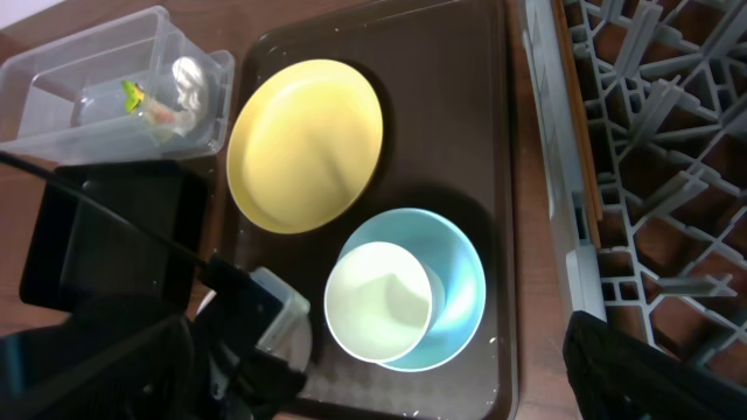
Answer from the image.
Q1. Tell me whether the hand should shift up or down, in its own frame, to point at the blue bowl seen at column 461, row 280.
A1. down

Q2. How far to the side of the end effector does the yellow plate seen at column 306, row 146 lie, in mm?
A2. left: 69 mm

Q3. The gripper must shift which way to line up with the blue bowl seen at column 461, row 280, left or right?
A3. right

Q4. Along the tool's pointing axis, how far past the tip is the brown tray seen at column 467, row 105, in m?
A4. about 0.28 m

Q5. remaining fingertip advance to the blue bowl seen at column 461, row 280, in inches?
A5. about 7 in

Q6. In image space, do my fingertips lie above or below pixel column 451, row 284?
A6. below

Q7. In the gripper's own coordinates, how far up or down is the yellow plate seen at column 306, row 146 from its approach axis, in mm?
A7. down: 35 mm

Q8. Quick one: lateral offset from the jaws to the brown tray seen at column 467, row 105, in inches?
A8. right: 3 in

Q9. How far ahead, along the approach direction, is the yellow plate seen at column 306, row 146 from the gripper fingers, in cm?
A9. about 32 cm

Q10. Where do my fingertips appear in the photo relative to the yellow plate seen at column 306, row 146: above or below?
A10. below

